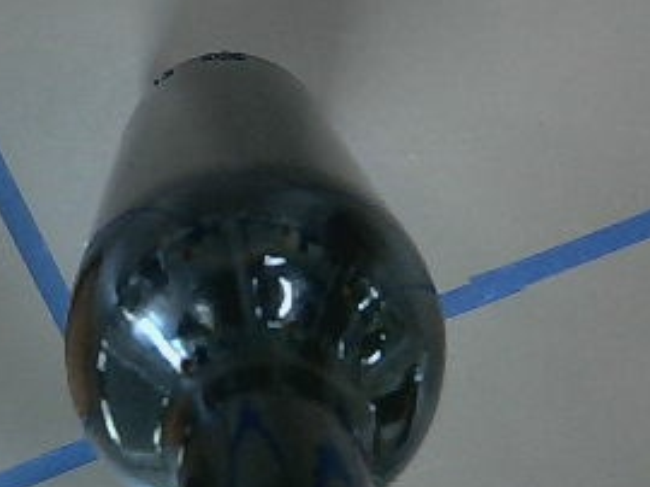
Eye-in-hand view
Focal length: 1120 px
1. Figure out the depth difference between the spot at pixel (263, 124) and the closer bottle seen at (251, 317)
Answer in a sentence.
Relative to the bottle seen at (251, 317), the spot at pixel (263, 124) is further back by 7.5 centimeters.
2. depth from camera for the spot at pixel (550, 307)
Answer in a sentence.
The estimated depth of the spot at pixel (550, 307) from the camera is 42.0 centimeters.
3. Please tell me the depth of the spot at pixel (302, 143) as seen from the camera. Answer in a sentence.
Judging by eye, the spot at pixel (302, 143) is 25.0 centimeters from the camera.
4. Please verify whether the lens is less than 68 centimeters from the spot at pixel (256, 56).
Yes
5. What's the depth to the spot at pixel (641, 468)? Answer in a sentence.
The camera sees the spot at pixel (641, 468) at a depth of 44.7 centimeters.
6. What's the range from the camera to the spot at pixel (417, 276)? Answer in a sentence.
The range from the camera to the spot at pixel (417, 276) is 21.9 centimeters.
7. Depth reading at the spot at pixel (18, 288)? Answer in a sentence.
The camera sees the spot at pixel (18, 288) at a depth of 39.7 centimeters.
